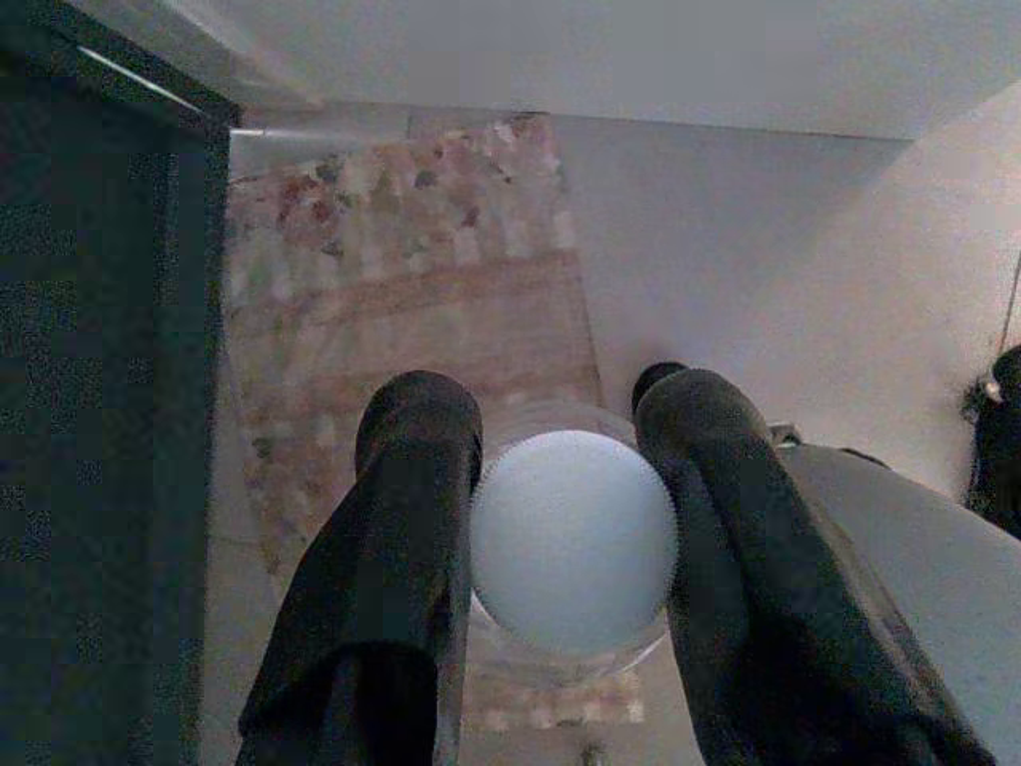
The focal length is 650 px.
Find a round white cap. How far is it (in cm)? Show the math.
Position in the image: (571, 535)
Endpoints: (574, 430), (574, 655)
Size in pixels = 655 - 430 = 225 px
Real size ~ 2.8 cm
Distance = focal length * real size / size in pixels = 650 * 2.8 / 225 = 8.1 cm
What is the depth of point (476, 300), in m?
0.643
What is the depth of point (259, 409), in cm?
68.5
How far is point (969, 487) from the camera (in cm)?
60.2
